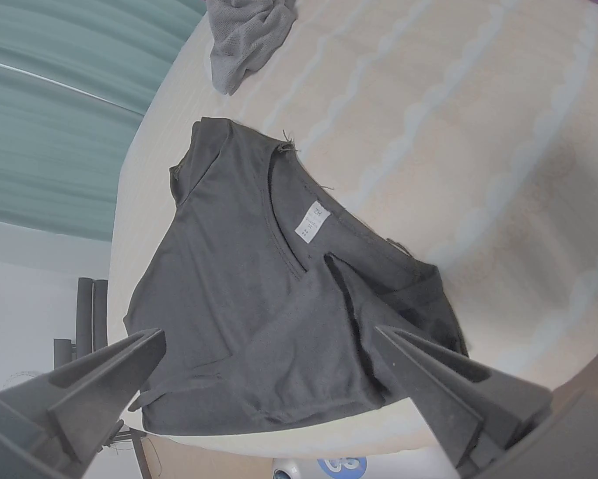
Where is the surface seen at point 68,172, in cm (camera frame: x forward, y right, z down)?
(123.3, -189.4, -52.9)

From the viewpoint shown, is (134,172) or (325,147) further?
(134,172)

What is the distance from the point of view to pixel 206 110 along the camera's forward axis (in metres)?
0.38

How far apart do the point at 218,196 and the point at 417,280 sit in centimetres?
24.5

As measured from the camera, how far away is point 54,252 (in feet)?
5.03

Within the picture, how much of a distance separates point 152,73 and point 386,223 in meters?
1.68

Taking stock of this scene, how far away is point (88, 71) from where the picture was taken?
2.601 ft

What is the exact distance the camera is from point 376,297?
0.14 meters

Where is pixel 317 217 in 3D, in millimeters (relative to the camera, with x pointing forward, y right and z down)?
(189, 15, -18)

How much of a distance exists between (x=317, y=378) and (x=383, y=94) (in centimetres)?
22.4

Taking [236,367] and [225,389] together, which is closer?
[236,367]

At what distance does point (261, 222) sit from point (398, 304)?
0.15 metres

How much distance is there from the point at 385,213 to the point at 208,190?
0.794ft

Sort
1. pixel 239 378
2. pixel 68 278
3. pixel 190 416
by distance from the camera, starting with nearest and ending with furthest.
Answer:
1. pixel 239 378
2. pixel 190 416
3. pixel 68 278

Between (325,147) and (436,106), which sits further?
(325,147)

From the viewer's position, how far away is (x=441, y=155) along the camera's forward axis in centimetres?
13.8

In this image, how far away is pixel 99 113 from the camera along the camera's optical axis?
41.17 inches

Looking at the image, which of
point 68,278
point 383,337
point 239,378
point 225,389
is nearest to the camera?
point 383,337

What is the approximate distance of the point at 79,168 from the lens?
127.2 cm

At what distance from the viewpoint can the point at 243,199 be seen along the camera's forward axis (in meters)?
0.25

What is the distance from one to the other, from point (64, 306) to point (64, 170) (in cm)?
129.5

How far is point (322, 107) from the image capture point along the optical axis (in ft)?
0.67

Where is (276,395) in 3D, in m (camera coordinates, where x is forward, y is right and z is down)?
(0.166, -0.014, 0.128)
